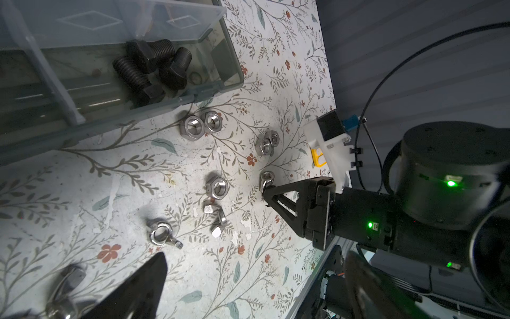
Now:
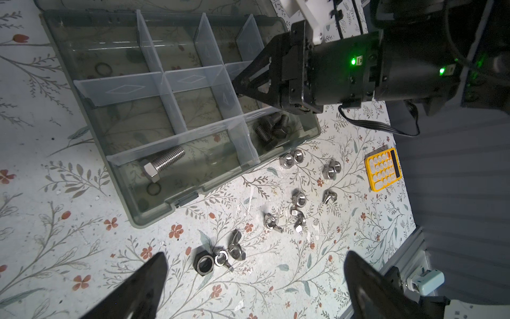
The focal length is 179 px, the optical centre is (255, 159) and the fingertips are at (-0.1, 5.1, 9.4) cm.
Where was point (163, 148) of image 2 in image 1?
out of view
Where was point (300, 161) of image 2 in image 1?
[217, 129]
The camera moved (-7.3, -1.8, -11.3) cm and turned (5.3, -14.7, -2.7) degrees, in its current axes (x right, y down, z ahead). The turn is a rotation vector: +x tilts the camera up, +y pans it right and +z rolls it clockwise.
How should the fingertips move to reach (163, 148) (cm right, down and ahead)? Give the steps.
Match in image 1: out of view, so can't triangulate
Estimated depth ≈ 21.9 cm
Right of the camera ≈ -11.3 cm
Down from the camera ≈ -1.2 cm
From the fingertips = (right, down, depth) - fingertips = (-11.3, -1.2, 21.9) - (-0.1, 5.1, 9.4) = (-11.2, -6.3, 12.5) cm
Between the fingers? no
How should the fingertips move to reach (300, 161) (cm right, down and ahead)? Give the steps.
Match in image 1: (217, 129)
Lens distortion: small
With the camera's turn undone = (217, 129) rotated by (-5.3, 14.7, 2.7) degrees = (265, 146)
Shift in x = 265 - 300 = -35 px
Pixels from centre = 265 - 255 = 10 px
Depth = (focal length · move right - pixels from centre · move ahead) / shift = (179 · (-7.3) - 10 · (-11.3)) / (-35) = (-1306.7 - (-113)) / (-35) = -1193.7 / (-35) = 34.1 cm
Right of the camera = (x - centre x) · depth / focal length = (300 - 255) · 34.1 / 179 = 8.6 cm
Down from the camera = (y - centre y) · depth / focal length = (161 - 159) · 34.1 / 179 = 0.4 cm
From the fingertips = (right, down, depth) - fingertips = (8.6, 0.4, 34.1) - (-0.1, 5.1, 9.4) = (8.7, -4.7, 24.7) cm
Between the fingers? no
